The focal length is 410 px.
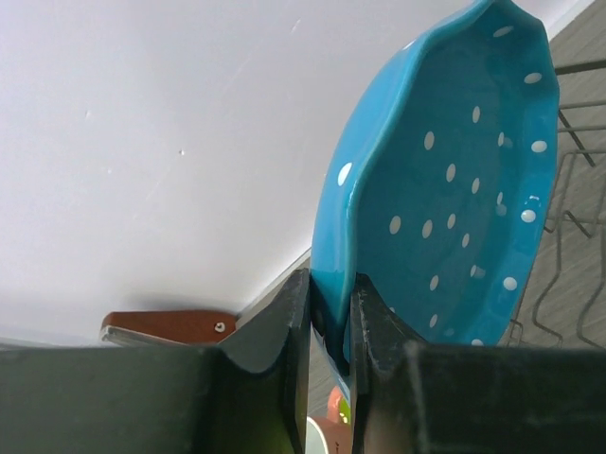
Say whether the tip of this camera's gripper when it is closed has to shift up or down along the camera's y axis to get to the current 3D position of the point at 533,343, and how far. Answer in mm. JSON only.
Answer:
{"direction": "down", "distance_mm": 80}

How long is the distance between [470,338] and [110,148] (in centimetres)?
43.1

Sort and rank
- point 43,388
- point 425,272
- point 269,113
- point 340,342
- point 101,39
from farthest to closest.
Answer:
point 269,113, point 101,39, point 425,272, point 340,342, point 43,388

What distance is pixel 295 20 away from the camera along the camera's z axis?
0.403 m

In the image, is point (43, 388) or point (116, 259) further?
point (116, 259)

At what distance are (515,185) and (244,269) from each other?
495 millimetres

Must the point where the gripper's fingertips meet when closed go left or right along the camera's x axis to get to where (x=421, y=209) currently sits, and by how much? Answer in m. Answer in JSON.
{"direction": "right", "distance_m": 0.042}

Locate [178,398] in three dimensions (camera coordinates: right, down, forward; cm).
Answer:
(-1.0, 1.3, 3.3)

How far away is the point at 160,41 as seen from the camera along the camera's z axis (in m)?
0.403

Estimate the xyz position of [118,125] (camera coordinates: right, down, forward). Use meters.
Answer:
(-0.199, -0.111, 0.461)

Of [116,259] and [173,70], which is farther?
[116,259]

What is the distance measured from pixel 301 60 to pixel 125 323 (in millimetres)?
452

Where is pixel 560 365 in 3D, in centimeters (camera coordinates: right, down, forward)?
(2.1, 1.1, 3.1)

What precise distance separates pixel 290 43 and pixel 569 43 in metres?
0.285

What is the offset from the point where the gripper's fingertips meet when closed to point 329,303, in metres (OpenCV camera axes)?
(-0.001, 0.004, -0.028)

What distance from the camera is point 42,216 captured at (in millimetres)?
537

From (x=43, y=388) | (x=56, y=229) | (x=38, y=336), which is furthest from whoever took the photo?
(x=38, y=336)

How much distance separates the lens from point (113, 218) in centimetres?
55.3

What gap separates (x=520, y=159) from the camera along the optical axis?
0.222 meters

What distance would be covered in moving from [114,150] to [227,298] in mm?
323

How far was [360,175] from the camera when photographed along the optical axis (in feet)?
0.360

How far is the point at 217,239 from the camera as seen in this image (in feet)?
1.995

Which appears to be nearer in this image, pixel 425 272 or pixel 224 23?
pixel 425 272

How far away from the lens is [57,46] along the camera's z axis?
39.8 cm

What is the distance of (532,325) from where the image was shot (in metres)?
0.333

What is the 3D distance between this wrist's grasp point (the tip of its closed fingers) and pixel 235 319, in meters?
0.607

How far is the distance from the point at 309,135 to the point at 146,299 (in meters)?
0.395
